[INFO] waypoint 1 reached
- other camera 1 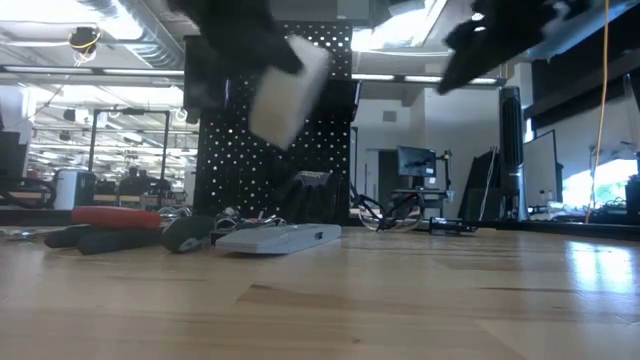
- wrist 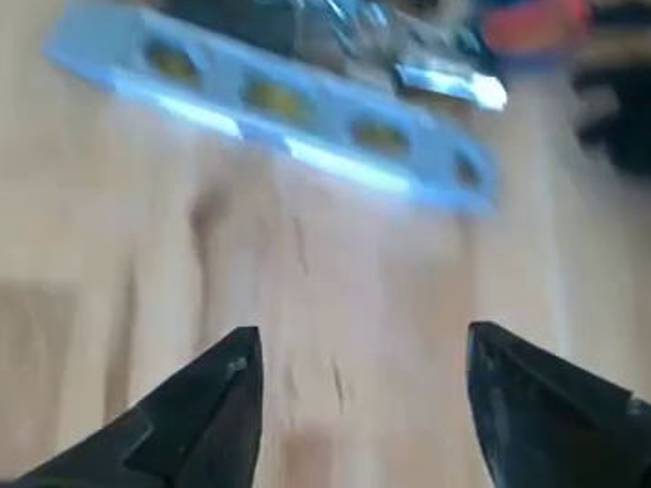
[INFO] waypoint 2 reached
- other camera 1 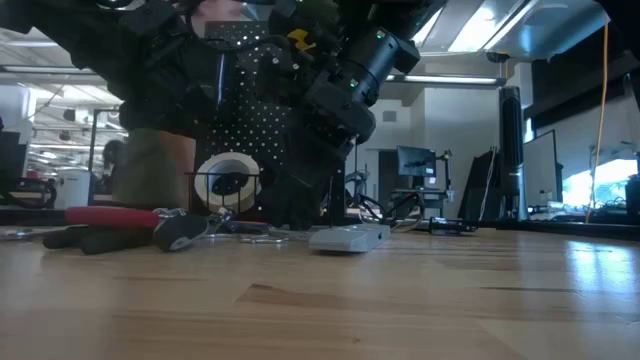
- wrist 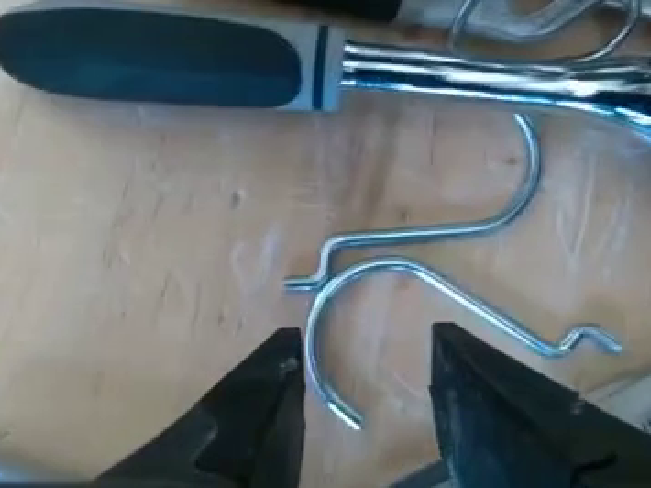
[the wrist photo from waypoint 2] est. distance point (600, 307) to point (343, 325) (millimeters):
61
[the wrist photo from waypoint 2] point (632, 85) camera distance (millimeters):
132
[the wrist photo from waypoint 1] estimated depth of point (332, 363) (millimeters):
264
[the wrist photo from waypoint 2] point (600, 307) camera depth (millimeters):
143
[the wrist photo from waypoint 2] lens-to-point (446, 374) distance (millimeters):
94
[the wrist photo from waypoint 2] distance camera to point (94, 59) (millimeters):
134
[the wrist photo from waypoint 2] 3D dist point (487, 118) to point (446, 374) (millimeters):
81
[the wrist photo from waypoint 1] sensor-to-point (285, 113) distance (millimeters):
287
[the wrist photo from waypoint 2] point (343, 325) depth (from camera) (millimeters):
141
